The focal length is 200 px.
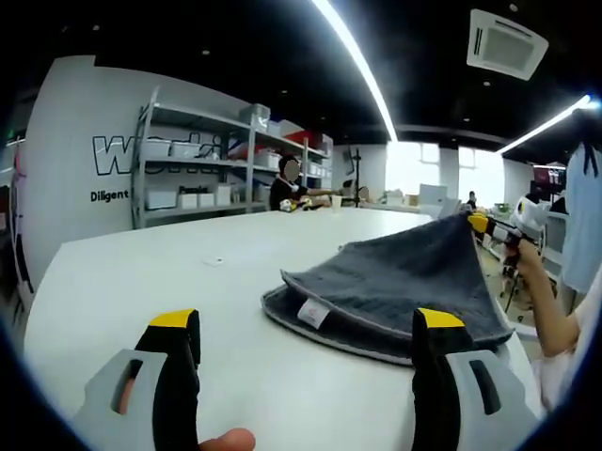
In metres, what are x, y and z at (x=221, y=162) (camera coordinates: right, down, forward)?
(-0.986, -0.753, 2.140)

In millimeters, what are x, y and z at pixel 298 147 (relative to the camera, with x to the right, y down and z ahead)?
(-118, -1530, 3681)

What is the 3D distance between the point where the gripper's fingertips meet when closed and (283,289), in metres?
0.170

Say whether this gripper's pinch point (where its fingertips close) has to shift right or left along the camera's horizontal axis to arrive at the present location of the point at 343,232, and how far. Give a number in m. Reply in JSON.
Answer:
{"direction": "right", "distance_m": 0.160}

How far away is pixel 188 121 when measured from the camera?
6.319ft

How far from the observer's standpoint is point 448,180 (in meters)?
4.655

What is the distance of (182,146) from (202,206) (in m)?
0.814

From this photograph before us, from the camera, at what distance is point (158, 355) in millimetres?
130

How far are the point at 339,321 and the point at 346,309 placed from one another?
0.019 meters

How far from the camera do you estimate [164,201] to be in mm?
1853

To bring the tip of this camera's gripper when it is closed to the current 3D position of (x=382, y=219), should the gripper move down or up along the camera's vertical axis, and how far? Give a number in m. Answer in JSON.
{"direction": "up", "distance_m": 0.091}

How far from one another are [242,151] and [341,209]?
2132 mm

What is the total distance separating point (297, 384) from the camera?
0.134m

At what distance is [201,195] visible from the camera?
89.14 inches

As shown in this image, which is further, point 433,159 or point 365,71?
point 433,159

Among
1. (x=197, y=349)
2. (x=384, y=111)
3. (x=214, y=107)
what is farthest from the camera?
(x=384, y=111)

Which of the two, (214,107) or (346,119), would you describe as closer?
(214,107)

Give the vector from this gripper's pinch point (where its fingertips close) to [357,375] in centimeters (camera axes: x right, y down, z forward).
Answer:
(5.2, 8.9, 1.8)

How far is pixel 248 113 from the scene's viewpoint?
260.2 cm

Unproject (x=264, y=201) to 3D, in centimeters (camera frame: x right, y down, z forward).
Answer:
(-59.1, -35.7, 290.6)

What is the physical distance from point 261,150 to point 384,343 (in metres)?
3.765

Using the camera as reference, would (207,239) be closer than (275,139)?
Yes

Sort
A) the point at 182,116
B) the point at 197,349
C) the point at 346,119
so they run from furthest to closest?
the point at 346,119 → the point at 182,116 → the point at 197,349

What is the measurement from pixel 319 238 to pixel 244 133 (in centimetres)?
271.5

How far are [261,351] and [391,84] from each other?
12.947 ft

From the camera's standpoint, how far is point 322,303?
215 millimetres

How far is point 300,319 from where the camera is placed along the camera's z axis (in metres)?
0.219
